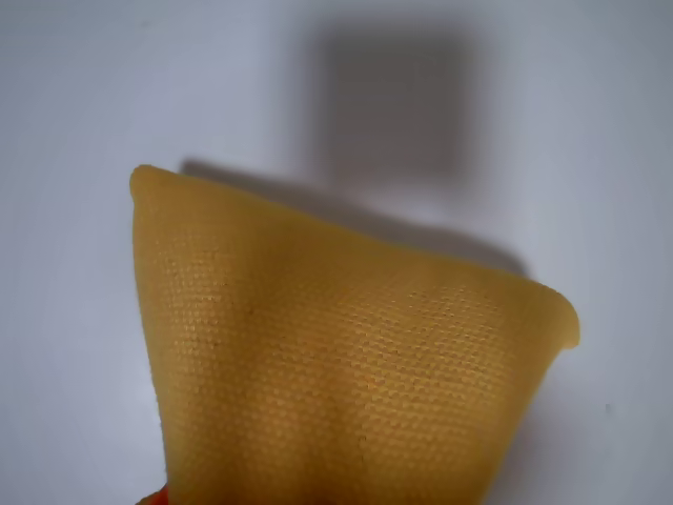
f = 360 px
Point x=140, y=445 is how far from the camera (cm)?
9.2 cm
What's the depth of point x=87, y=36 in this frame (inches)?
3.3 in
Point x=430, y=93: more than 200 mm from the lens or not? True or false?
false
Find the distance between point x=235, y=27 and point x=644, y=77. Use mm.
113 mm
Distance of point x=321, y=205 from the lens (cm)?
9.4 cm
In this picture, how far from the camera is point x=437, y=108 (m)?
0.096 m
